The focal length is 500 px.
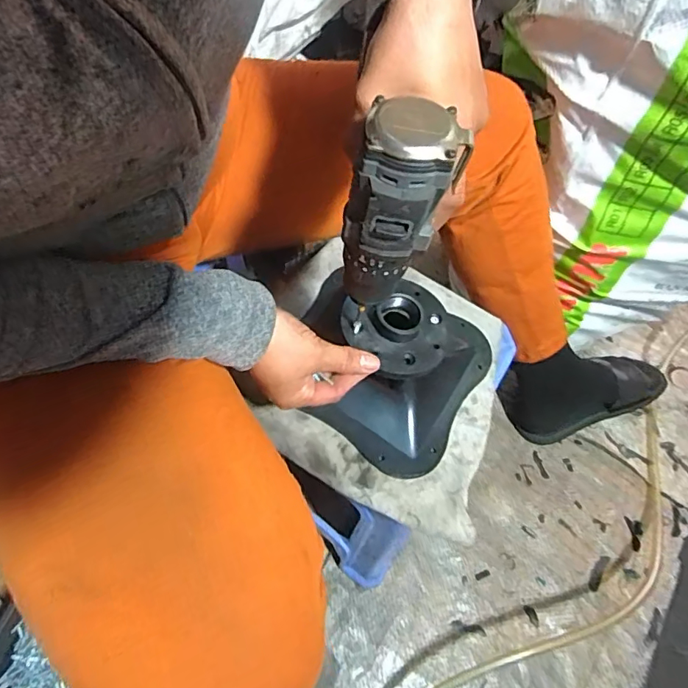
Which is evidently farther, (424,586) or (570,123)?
(424,586)

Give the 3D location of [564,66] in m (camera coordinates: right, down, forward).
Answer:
(0.222, -0.286, 0.509)

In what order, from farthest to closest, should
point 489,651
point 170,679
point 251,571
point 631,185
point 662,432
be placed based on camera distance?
point 662,432
point 489,651
point 631,185
point 251,571
point 170,679

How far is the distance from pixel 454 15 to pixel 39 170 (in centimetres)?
23.4

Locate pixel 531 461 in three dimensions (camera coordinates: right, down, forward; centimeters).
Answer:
(26.3, 16.3, 76.3)

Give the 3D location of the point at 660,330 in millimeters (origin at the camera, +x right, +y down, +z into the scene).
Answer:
(540, -31, 921)

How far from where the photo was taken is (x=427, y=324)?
1.454ft

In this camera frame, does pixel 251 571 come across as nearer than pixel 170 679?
No

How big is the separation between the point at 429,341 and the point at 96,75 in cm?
33.3

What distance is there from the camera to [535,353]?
69.2 centimetres

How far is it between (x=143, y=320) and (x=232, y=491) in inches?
4.79

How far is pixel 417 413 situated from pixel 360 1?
1033 millimetres

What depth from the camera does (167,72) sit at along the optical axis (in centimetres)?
17.8

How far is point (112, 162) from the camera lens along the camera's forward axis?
0.198m

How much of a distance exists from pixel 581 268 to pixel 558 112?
221 mm

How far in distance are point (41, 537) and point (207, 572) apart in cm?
9.1

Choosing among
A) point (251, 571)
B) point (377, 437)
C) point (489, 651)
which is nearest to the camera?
point (251, 571)

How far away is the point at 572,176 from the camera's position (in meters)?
0.585

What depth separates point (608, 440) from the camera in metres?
0.802

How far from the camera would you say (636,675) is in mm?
662

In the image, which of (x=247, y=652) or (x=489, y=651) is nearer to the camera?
(x=247, y=652)

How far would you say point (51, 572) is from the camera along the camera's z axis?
25.9cm

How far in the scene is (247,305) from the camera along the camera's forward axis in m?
0.345
